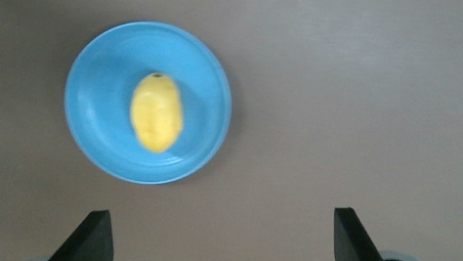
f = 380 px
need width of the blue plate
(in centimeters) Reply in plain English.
Width-wise, the blue plate comes in at 20.1 centimeters.
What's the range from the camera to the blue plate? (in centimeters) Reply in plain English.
Seen from the camera, the blue plate lies at a depth of 45.4 centimeters.
